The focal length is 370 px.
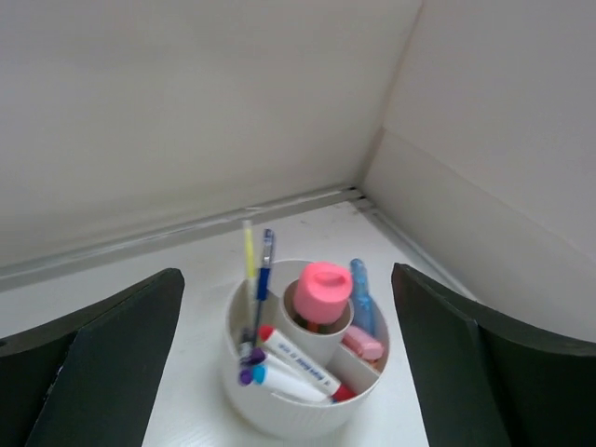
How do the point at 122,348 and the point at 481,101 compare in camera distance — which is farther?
the point at 481,101

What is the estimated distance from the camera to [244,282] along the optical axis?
13.34 inches

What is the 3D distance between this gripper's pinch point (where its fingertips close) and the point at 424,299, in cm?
5.7

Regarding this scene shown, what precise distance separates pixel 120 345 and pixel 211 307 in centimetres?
33.5

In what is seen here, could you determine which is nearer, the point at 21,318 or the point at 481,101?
the point at 21,318

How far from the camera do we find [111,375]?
3.66 inches

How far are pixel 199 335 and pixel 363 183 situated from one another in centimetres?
44.8

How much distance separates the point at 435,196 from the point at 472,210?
6.5 cm

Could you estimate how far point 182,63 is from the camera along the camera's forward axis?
0.380 m

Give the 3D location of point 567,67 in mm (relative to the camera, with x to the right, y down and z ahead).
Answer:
(295, -175, 401)

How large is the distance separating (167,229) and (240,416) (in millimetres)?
273

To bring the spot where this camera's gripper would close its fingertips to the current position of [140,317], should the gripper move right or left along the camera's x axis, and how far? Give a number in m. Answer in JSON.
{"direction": "left", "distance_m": 0.043}

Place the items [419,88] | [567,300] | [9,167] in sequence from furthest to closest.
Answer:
[419,88] → [567,300] → [9,167]

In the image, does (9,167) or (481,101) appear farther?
(481,101)

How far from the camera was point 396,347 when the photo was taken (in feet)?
1.426

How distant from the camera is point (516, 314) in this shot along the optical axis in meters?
0.526

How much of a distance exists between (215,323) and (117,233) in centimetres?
19.0

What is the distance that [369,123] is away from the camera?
0.626 meters

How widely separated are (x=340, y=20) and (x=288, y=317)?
372mm

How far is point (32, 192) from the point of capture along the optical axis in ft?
1.244

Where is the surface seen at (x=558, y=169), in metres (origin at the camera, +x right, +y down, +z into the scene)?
(0.310, -0.068, 0.437)

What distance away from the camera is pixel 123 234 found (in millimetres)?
485

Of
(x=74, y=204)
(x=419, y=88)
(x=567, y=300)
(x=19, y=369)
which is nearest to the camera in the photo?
(x=19, y=369)

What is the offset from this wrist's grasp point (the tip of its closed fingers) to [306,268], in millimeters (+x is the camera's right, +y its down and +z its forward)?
(11, 14, 140)

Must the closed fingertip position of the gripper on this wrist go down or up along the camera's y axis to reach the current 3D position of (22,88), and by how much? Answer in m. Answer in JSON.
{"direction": "up", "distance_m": 0.139}

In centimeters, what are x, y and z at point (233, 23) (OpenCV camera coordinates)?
(-7.0, -21.3, 38.4)

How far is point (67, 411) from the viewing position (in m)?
0.076
